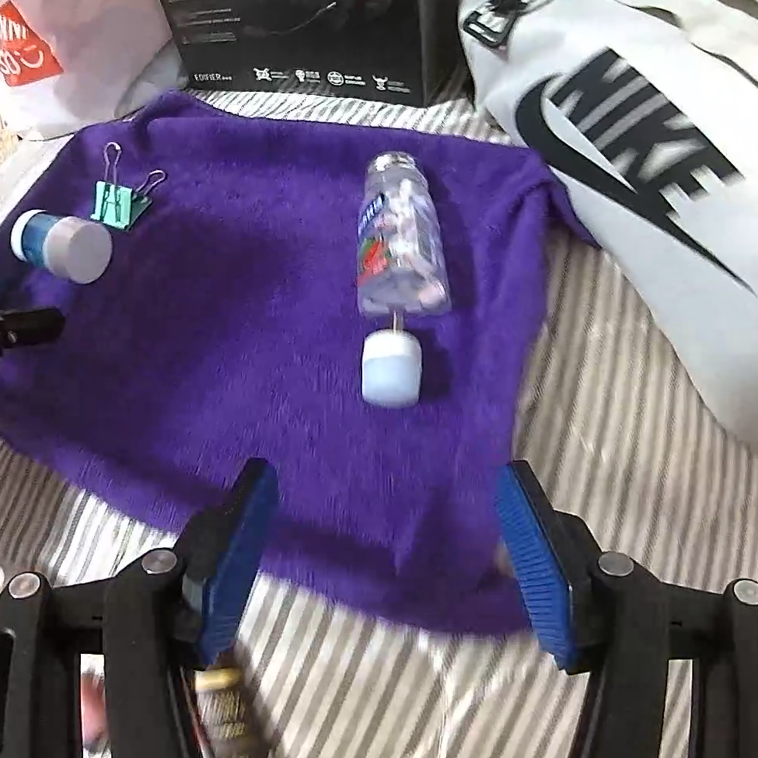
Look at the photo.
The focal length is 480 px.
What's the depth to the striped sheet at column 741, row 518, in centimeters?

roughly 15.6 centimeters

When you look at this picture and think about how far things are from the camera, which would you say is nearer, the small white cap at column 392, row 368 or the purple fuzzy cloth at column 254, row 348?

the small white cap

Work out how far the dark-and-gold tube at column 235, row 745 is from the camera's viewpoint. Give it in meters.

roughly 0.124 meters

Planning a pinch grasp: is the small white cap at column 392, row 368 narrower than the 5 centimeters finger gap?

yes

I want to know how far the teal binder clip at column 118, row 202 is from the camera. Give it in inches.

roughly 10.0 inches

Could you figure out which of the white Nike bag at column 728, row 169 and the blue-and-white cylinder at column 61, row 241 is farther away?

the blue-and-white cylinder

